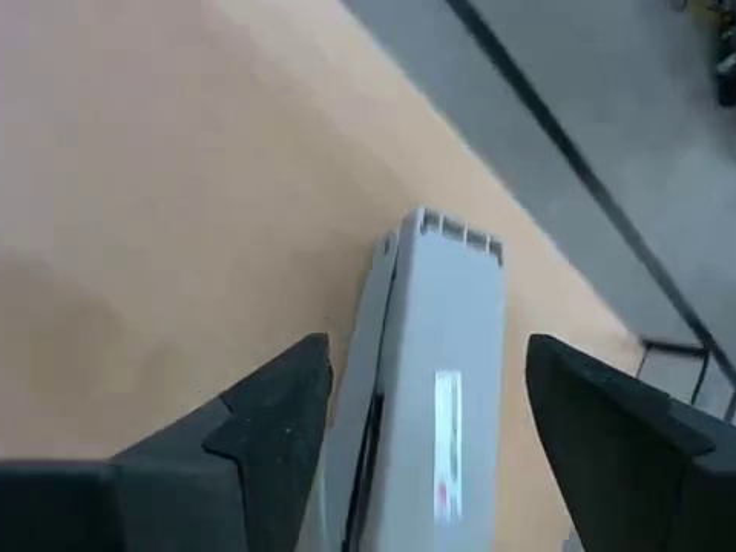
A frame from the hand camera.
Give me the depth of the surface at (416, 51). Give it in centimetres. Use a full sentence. Seen from the camera, the surface at (416, 51) lies at a depth of 130.0 cm.
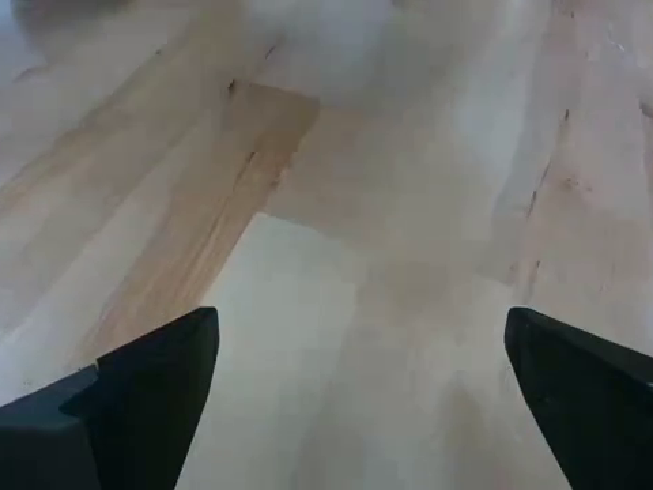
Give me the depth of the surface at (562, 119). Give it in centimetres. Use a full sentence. Seen from the camera, the surface at (562, 119) lies at a depth of 19.9 cm.
